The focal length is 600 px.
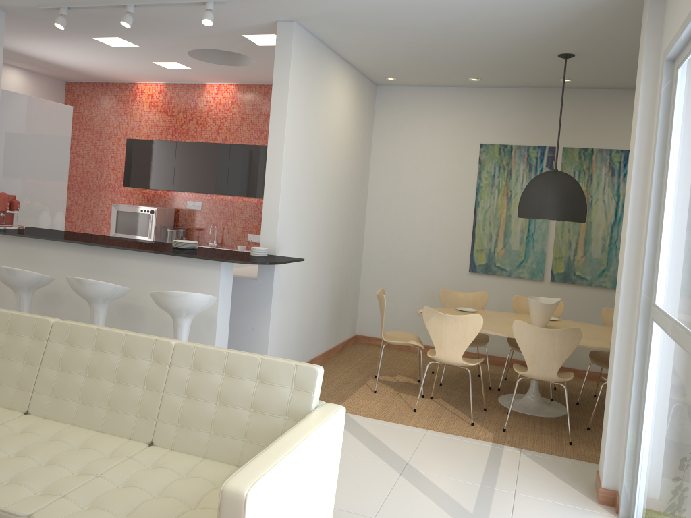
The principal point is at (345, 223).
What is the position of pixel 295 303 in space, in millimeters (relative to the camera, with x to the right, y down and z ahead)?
(-462, 740, 5561)

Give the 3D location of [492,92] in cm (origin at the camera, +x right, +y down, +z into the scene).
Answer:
(170, -152, 690)

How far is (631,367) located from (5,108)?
578 centimetres

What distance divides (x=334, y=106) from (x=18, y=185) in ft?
10.7

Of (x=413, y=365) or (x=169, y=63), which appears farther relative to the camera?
(x=169, y=63)

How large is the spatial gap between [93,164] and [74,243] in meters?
4.19

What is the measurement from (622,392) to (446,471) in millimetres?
1216

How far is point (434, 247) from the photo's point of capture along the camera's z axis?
712 cm

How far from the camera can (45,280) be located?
4.64 meters

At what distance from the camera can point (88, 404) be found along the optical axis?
120 inches

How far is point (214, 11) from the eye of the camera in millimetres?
4961

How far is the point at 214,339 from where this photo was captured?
4539 millimetres

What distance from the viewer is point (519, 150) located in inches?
267

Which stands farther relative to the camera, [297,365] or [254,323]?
[254,323]

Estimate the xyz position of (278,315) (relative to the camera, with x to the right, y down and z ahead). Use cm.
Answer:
(-59, 81, 522)

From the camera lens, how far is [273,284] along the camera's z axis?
16.6 ft

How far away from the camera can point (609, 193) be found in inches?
255

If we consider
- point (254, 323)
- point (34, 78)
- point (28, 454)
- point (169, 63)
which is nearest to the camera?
point (28, 454)

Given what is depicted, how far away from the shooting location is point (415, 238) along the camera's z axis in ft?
23.6

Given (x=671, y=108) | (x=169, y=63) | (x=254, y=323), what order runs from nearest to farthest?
(x=671, y=108) → (x=254, y=323) → (x=169, y=63)

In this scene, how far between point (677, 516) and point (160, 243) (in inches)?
169

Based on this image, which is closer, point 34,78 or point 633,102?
point 633,102

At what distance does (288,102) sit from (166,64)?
9.50ft
